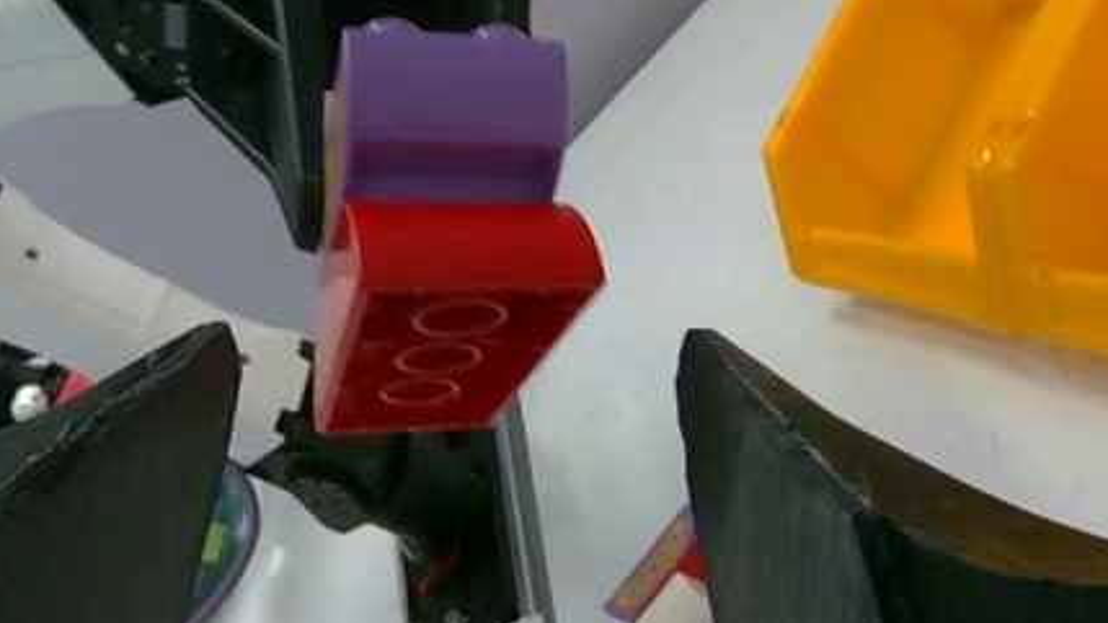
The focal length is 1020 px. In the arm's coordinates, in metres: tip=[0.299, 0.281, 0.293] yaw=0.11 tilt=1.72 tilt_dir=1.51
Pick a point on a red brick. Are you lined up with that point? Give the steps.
Red brick: pixel (450, 303)
Where the gripper would land if lowered straight down: (454, 345)
Error right in the image ≈ 0.014 m
Error up in the image ≈ -0.011 m (measured parallel to the ground, though from here the point appears above the landing spot)
Image right, in the arm's axes = (cos(yaw), sin(yaw)) = (cos(0.11), sin(0.11)) = (0.994, 0.110)
Image up, in the arm's axes = (-sin(yaw), cos(yaw)) = (-0.110, 0.994)
Move = error right * image right + error up * image up = 0.014 * (0.994, 0.110) + (-0.011) * (-0.110, 0.994) = (0.015, -0.009) m
Target = tip + move = (0.299, 0.281) + (0.015, -0.009) = (0.314, 0.272) m
Length of the move = sqrt(0.015^2 + (-0.009)^2) = 0.017 m
Lined up (within 0.02 m)? 0.017 < 0.02, so yes
